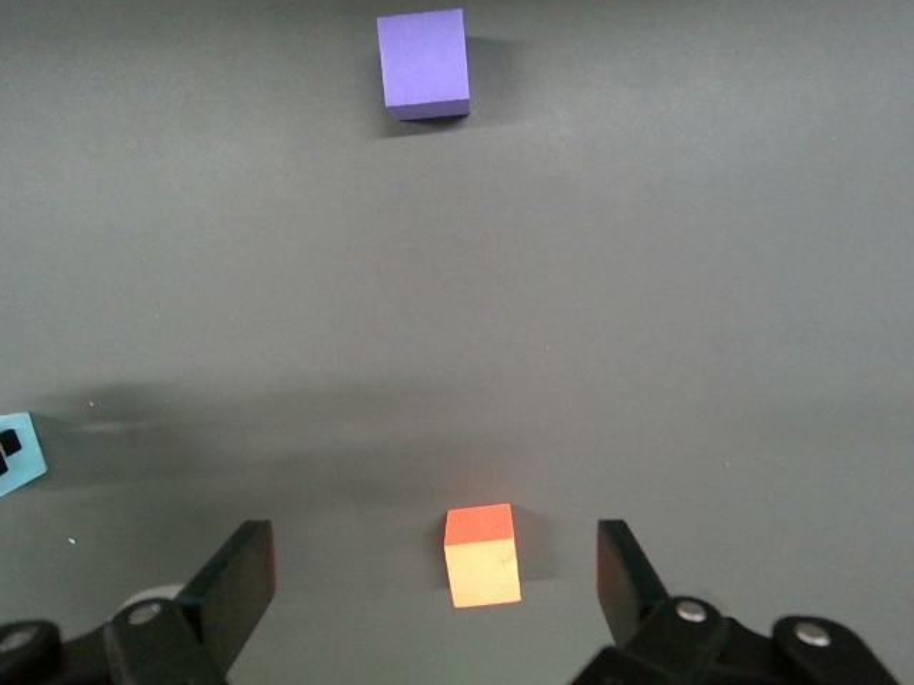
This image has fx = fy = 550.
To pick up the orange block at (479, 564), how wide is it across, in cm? 6.1 centimetres
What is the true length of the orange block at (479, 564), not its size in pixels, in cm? 8.5 centimetres
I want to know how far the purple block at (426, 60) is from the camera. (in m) 0.387 metres
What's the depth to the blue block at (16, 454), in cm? 50.6 centimetres
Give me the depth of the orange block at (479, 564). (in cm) 48.0 centimetres
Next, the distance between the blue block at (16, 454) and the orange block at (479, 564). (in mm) 437 millimetres
